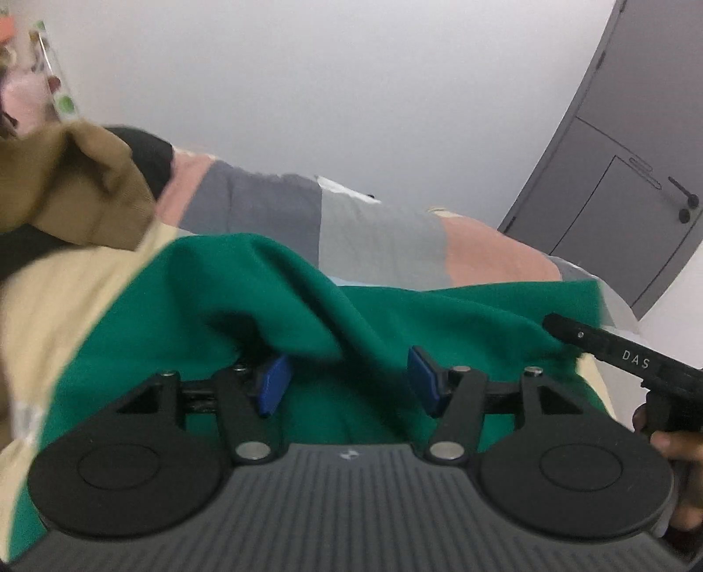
camera to the point at x=259, y=114 distance pls
Use cm. Digits only. -> 112.9
I'd like the distance from the camera to the point at x=512, y=122. Use cm. Digits only. -> 133.6
For the point at x=551, y=423 and the point at x=319, y=62, which is farther from the camera? -> point at x=319, y=62
What depth would a depth sensor at the camera report for the point at x=360, y=17? Use cm. Digits only. -> 91.3
Distance of the point at x=278, y=135 from the lens? Use cm. Digits only. -> 121.2
The point at x=215, y=94 — depth? Use cm. Digits only. -> 101.6
Judging from the image, how far is the point at x=215, y=94 from the point at x=360, y=17? Use cm. Digits only. -> 63.6
